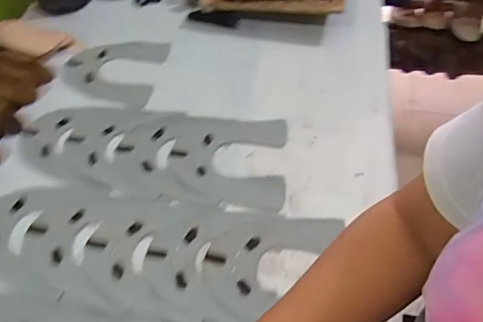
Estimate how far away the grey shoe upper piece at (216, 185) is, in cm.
61.8
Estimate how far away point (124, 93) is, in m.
0.73
